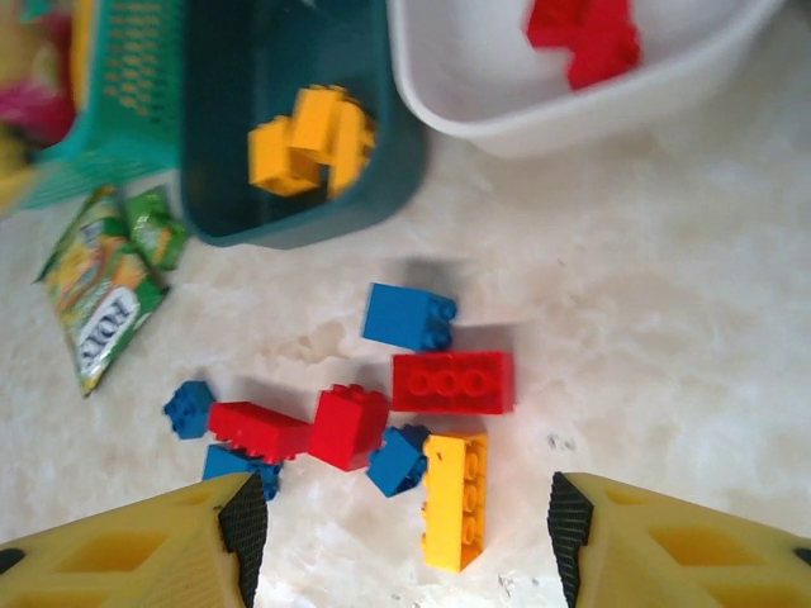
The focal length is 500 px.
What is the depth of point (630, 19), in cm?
22.9
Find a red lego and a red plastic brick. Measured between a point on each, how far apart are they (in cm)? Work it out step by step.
Red lego: pixel (352, 414), depth ≈ 27.7 cm
Red plastic brick: pixel (435, 383), depth ≈ 26.4 cm
Offset in the image plane ≈ 4.9 cm
Depth offset = 27.7 - 26.4 = 1.3 cm
Total distance = sqrt(offset in the image plane^2 + depth offset^2) = sqrt(4.9^2 + 1.3^2) = 5.1 cm
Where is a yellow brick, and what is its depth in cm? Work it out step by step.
Location: (454, 506)
Edges: (453, 571), (455, 435)
Apparent size = sqrt((455 - 453)^2 + (571 - 435)^2) = 136 px
Physical size ≈ 6.5 cm
Depth = focal length * physical size / apparent size = 500 * 6.5 / 136 = 23.9 cm
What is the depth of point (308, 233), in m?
0.300
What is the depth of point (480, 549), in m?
0.259
